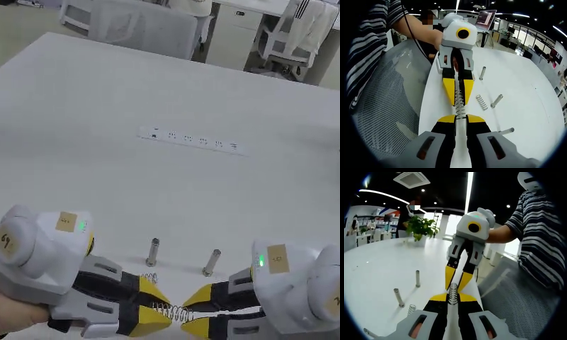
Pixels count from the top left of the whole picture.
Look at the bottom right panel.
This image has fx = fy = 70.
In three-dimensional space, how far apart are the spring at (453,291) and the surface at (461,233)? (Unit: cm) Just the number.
12.6
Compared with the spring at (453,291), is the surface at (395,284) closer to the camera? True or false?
False.
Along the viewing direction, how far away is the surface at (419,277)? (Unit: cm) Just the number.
20.2
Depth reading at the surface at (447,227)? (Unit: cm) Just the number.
448.7
